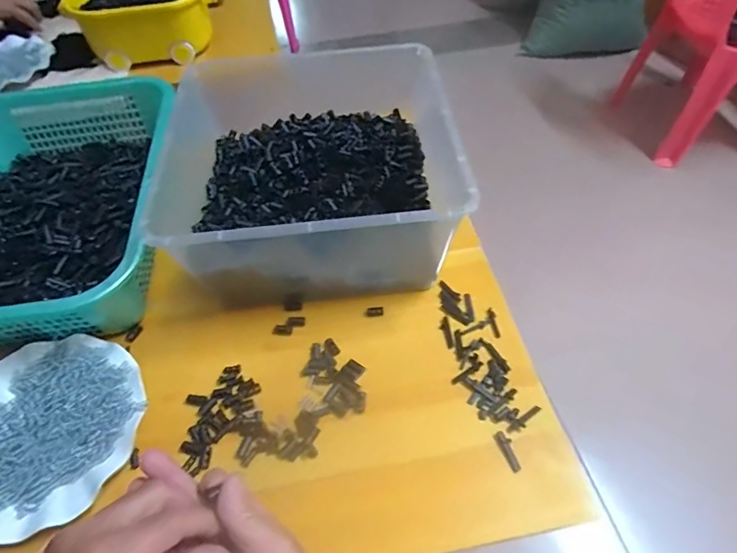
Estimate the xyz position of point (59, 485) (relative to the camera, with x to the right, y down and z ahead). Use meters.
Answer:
(-0.263, 0.178, 0.406)

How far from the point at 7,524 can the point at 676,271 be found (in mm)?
1546

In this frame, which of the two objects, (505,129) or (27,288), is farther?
(505,129)

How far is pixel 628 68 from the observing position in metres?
1.508

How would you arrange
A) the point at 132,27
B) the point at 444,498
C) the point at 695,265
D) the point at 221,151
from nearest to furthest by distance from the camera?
the point at 444,498 < the point at 221,151 < the point at 132,27 < the point at 695,265

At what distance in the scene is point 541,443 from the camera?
41.9 centimetres

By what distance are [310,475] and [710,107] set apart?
141.3 centimetres

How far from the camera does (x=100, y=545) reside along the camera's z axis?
0.256 meters

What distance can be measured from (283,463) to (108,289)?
0.220 meters

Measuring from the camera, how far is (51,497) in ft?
1.309

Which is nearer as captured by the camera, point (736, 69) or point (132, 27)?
point (132, 27)

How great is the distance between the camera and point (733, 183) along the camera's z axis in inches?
54.93

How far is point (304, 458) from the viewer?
0.423 m

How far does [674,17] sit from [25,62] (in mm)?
1579

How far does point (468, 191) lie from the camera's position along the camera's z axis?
41.7cm

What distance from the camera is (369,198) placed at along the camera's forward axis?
56.8cm

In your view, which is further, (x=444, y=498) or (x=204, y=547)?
(x=444, y=498)

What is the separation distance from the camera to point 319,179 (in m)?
0.575

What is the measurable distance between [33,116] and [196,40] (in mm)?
329

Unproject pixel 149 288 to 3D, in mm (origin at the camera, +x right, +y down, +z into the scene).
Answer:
(-244, 13, 530)

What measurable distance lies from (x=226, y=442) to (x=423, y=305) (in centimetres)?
23.9

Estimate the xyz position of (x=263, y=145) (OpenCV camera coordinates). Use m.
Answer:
(-0.133, -0.166, 0.602)

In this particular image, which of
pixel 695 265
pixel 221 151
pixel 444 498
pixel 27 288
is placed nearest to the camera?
pixel 444 498
